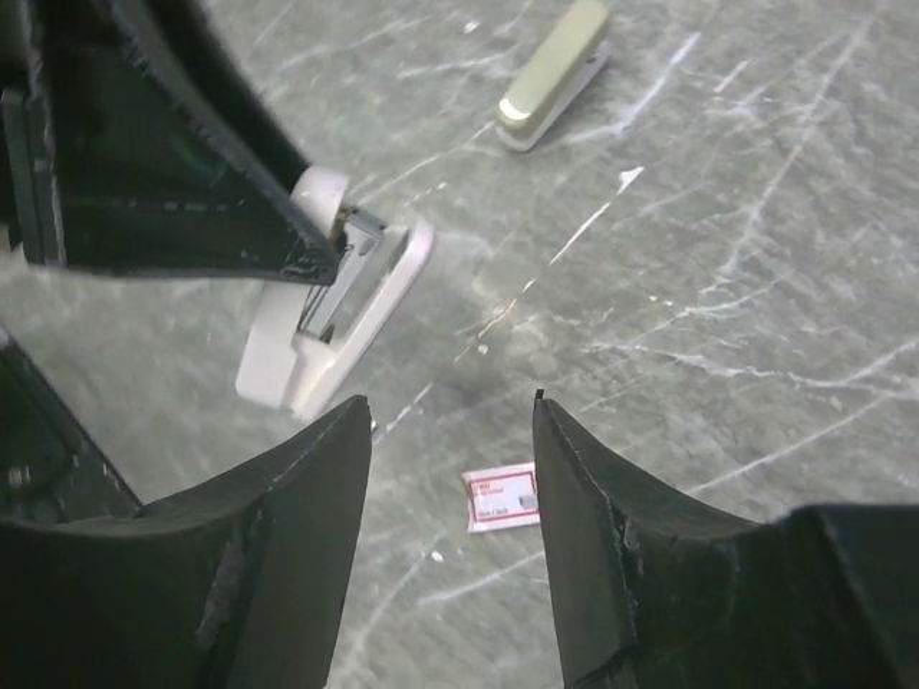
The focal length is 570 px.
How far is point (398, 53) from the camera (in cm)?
44.7
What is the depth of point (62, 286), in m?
0.45
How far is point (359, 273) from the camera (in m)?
0.22
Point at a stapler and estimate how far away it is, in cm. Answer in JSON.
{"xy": [338, 307], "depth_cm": 21.6}
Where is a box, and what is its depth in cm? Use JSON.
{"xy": [503, 497], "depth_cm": 36.4}
